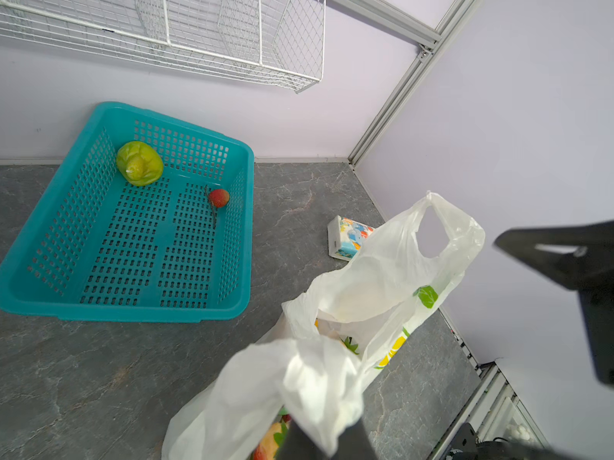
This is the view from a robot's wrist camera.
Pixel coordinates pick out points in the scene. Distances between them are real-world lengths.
Straight-line distance, the spot at (598, 168) to the spot at (552, 135)? Answer: 0.10 m
What is the distance between the spot at (51, 397) and the spot at (275, 220), measured point to point? Answer: 0.43 m
Give me the depth of the spot at (500, 172). Answer: 0.61 m
Quick one: depth of the spot at (598, 168)? Answer: 0.48 m
Judging by depth only, is the spot at (102, 196) nearer to the viewer than the spot at (329, 190)? True or false? Answer: true
